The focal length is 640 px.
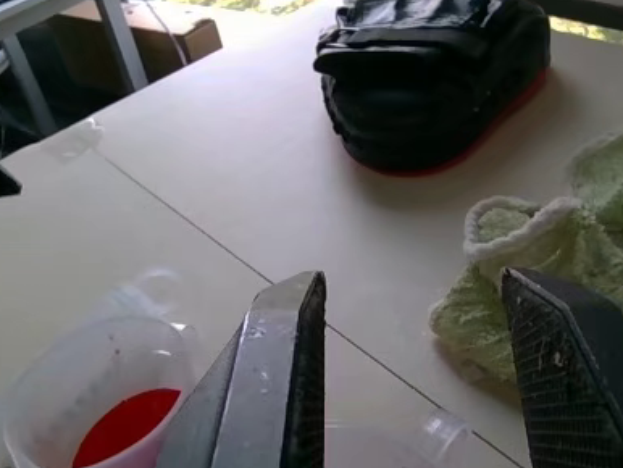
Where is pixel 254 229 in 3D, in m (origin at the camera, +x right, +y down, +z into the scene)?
(-0.044, -0.002, 0.501)

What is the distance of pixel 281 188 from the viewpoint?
54.1cm

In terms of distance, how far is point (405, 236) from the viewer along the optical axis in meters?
0.454

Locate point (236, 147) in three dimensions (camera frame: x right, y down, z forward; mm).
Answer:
(-68, -78, 607)

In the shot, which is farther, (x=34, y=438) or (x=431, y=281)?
(x=431, y=281)

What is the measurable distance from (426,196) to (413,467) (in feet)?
0.962

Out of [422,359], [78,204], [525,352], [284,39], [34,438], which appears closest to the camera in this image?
[525,352]

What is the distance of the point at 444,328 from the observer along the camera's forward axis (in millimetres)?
345

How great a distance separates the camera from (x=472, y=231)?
0.367 m

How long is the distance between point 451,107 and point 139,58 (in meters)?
0.897

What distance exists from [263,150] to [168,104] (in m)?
0.173

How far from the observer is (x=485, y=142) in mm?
525

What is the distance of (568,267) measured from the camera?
0.310 meters

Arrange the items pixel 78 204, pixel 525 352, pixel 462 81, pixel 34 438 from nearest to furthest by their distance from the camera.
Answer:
pixel 525 352 → pixel 34 438 → pixel 462 81 → pixel 78 204

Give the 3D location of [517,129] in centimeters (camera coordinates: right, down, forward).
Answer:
(16.7, -8.4, 52.9)

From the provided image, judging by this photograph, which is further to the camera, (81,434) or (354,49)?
(354,49)

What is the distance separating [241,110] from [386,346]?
1.184 feet

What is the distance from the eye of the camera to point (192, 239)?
0.507 metres

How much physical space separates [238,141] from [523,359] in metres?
0.544

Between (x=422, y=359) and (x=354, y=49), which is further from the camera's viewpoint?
(x=354, y=49)

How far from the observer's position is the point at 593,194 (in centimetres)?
40.9

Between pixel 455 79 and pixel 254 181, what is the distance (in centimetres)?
18.5

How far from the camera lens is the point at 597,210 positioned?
37.7 centimetres
